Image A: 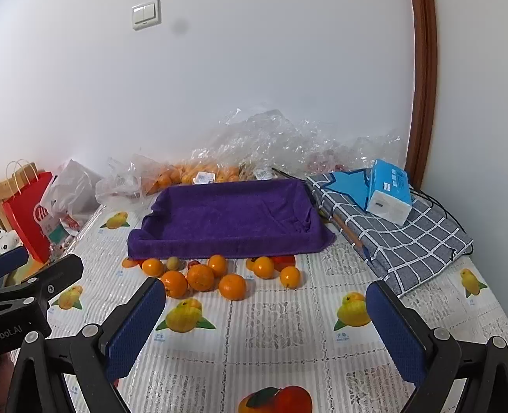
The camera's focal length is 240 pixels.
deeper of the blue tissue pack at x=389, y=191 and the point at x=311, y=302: blue tissue pack at x=389, y=191
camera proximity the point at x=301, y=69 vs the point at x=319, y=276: point at x=319, y=276
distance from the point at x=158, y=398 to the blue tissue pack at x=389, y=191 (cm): 50
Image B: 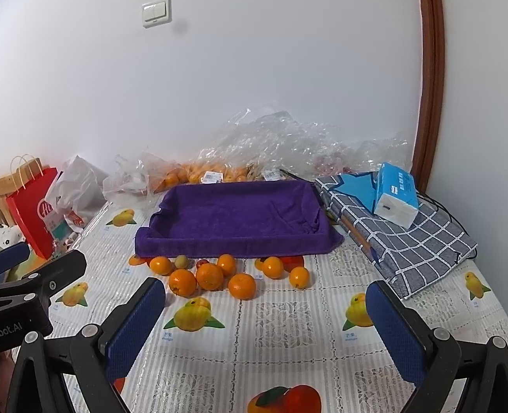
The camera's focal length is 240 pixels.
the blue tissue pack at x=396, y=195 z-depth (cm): 41
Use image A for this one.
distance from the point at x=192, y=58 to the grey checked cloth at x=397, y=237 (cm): 66
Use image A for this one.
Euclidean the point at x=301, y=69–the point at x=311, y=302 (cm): 57
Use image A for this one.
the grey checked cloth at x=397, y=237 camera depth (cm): 39
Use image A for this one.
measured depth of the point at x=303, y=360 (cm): 24
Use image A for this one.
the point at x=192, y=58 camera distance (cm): 56
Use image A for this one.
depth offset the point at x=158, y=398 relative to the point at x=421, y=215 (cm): -22
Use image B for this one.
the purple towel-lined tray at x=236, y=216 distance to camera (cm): 51
